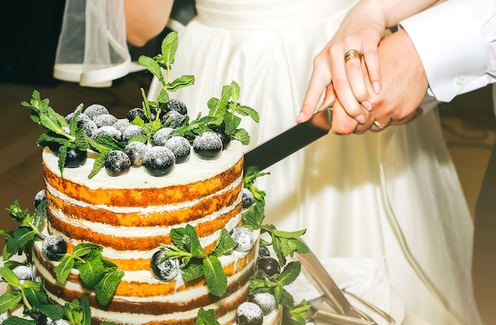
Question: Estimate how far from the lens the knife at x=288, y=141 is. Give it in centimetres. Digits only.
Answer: 83.2

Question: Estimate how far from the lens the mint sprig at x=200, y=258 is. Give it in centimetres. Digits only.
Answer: 67.7

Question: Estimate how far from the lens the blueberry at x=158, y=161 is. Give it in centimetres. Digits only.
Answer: 65.7

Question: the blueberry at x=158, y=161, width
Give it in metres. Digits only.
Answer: 0.022

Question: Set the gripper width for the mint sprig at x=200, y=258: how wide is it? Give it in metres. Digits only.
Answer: 0.056

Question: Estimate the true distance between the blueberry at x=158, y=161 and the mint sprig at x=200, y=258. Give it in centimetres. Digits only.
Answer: 8.1

